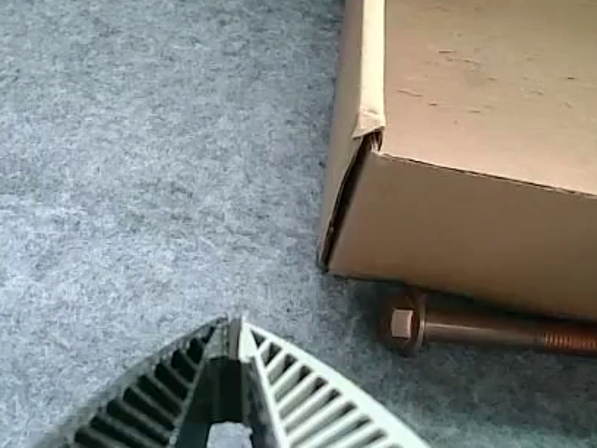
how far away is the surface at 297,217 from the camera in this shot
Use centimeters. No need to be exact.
20cm

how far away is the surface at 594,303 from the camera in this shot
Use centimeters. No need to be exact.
19cm

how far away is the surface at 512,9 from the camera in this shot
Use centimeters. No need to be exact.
26cm

